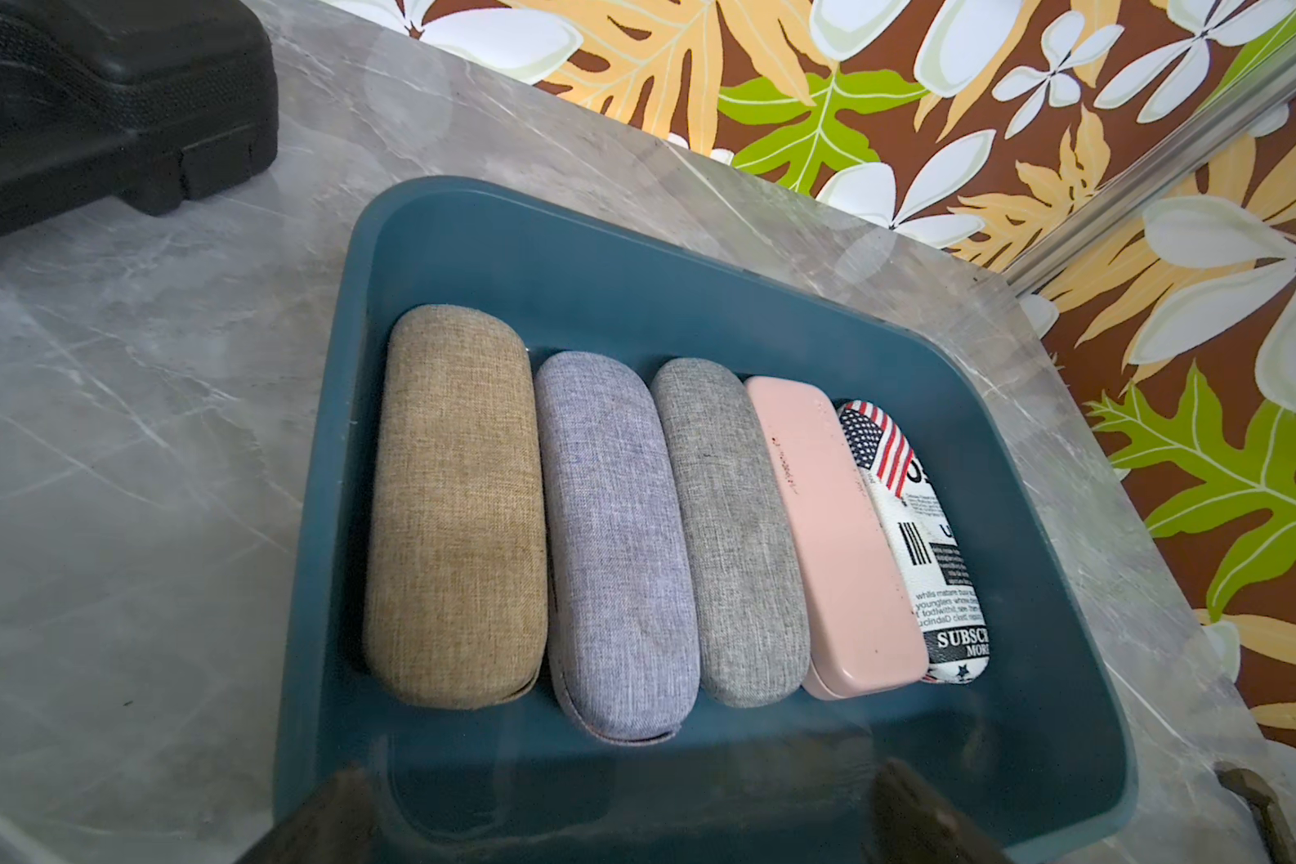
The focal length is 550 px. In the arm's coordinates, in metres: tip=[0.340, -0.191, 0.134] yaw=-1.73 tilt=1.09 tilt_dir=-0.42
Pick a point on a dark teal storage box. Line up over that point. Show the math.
Dark teal storage box: at (565, 856)
Going straight down, the gripper lands at: (465, 825)
Error right in the picture ≈ 0.035 m
Error up in the picture ≈ -0.009 m
Picture right, in the arm's axes = (cos(yaw), sin(yaw)) = (cos(-1.73), sin(-1.73)) = (-0.159, -0.987)
Picture up, in the arm's axes = (-sin(yaw), cos(yaw)) = (0.987, -0.159)
Move = error right × picture right + error up × picture up = 0.035 × (-0.159, -0.987) + (-0.009) × (0.987, -0.159) = (-0.014, -0.033) m
New position = tip + move = (0.340, -0.191) + (-0.014, -0.033) = (0.326, -0.224) m
Distance to move = √((-0.014)² + (-0.033)²) = 0.036 m
Already lined up (within 0.02 m)? 0.036 ≥ 0.02, so no
